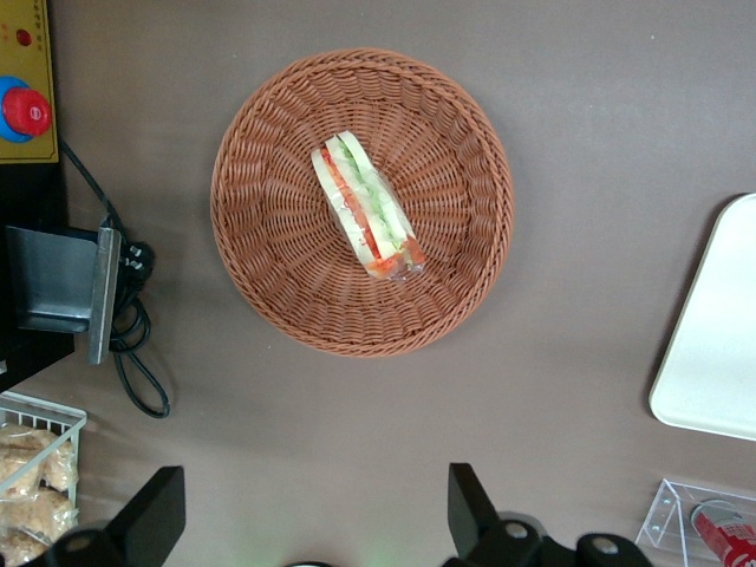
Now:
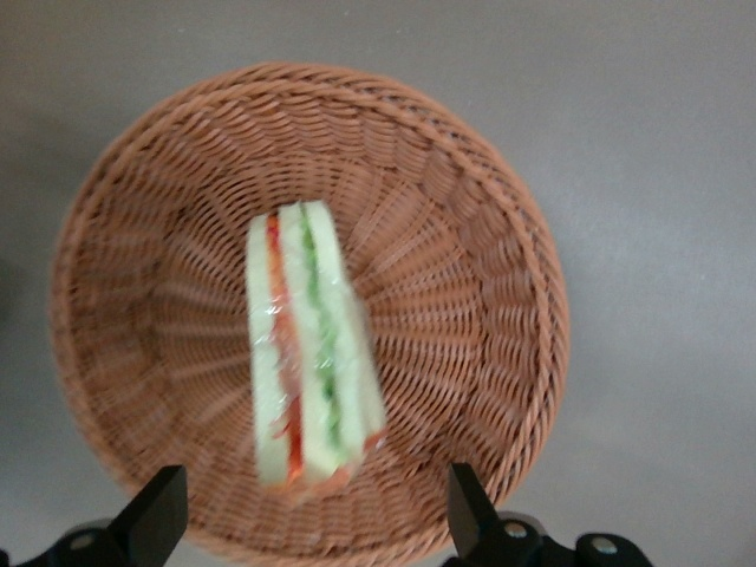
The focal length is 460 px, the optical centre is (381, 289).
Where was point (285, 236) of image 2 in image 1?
[334, 155]
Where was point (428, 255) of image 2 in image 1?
[418, 144]
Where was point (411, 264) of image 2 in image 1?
[410, 152]
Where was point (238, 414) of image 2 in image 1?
[334, 277]
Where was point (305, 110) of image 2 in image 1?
[324, 80]
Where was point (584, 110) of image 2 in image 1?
[487, 25]
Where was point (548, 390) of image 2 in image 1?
[504, 197]
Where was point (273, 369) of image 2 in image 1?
[351, 218]
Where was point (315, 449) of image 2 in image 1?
[383, 244]
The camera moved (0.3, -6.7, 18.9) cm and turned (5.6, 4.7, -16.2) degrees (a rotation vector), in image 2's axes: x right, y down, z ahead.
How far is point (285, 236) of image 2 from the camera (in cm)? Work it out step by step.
Match in image 1: (334, 155)
Lens distortion: small
With the camera's turn undone = (334, 155) rotated by (-5.6, -4.7, 16.2) degrees = (330, 188)
Parallax in y = 188 − 236 = -48 px
Pixels from centre = 188 − 289 = -101 px
Depth = (focal length × move down − pixels from centre × move ahead) ÷ parallax = (460 × (-6.7) − (-101) × 18.9) ÷ (-48) = (-3082 − (-1908.9)) ÷ (-48) = -1173.1 ÷ (-48) = 24.4 cm
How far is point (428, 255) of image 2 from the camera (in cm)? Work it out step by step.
Match in image 1: (418, 144)
Lens distortion: small
With the camera's turn undone = (418, 144) rotated by (-5.6, -4.7, 16.2) degrees = (412, 203)
Parallax in y = 203 − 255 = -52 px
Pixels from centre = 203 − 289 = -86 px
Depth = (focal length × move down − pixels from centre × move ahead) ÷ parallax = (460 × (-6.7) − (-86) × 18.9) ÷ (-52) = (-3082 − (-1625.4)) ÷ (-52) = -1456.6 ÷ (-52) = 28.0 cm
